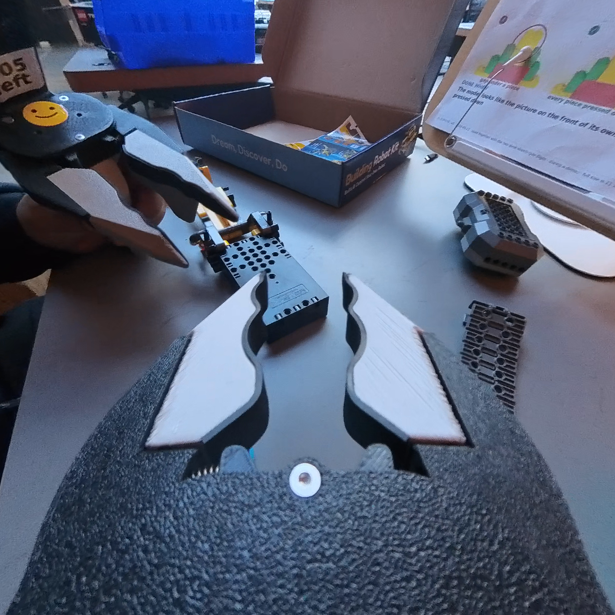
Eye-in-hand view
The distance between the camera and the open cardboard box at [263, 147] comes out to 35.9 centimeters.
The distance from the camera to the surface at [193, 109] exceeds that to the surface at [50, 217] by 21.8 centimeters.
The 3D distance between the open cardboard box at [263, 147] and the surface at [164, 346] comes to 28.6 centimeters.
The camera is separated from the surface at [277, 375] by 20.0 centimeters.
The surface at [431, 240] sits 31.0 centimeters from the camera.
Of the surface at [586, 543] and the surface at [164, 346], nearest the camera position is the surface at [586, 543].
